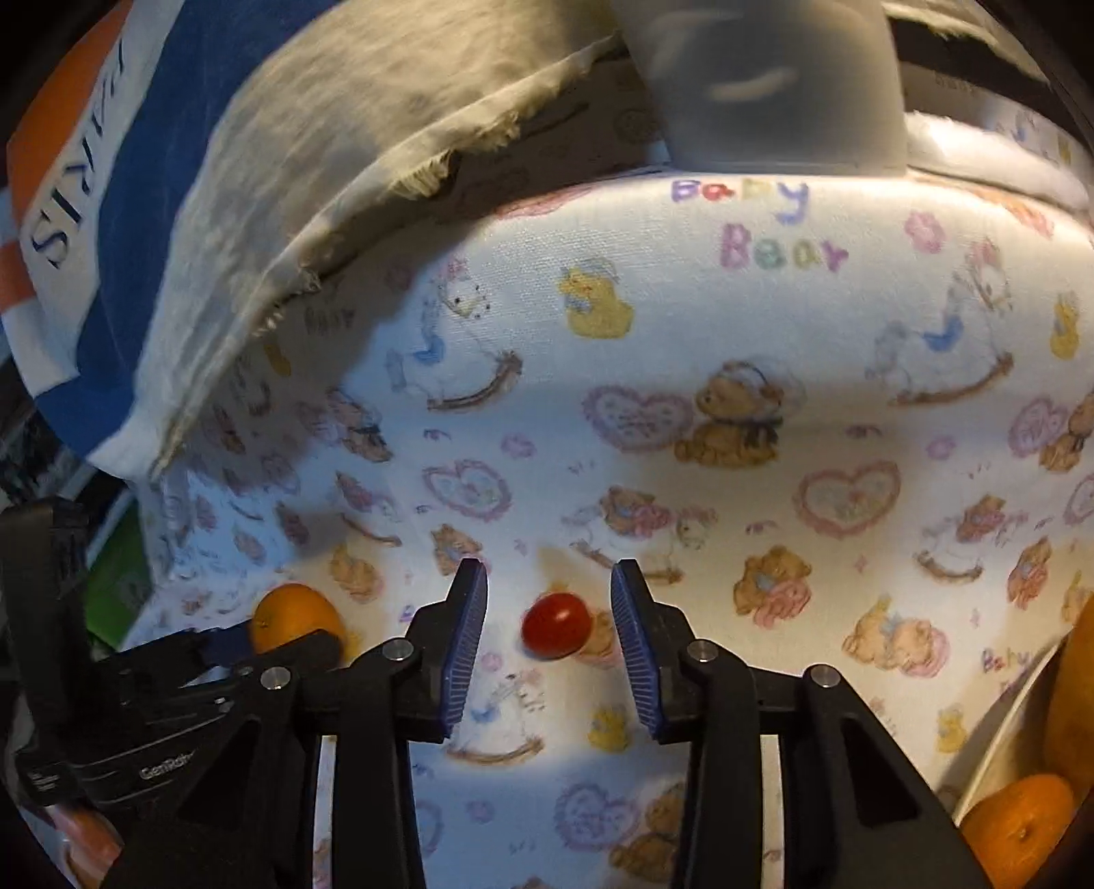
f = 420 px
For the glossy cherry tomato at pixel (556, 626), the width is 2.7 centimeters.
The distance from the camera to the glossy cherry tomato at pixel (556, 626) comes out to 14.7 centimeters.
